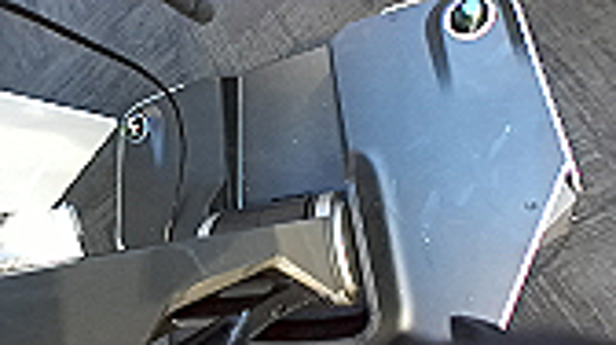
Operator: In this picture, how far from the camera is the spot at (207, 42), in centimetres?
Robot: 83.2
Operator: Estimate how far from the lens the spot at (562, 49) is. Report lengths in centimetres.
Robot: 56.3
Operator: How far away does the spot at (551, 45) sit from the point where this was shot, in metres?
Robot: 0.569
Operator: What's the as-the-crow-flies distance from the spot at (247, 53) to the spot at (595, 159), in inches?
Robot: 28.6
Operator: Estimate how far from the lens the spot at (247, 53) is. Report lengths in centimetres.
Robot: 79.1
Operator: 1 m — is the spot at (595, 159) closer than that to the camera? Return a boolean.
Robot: true
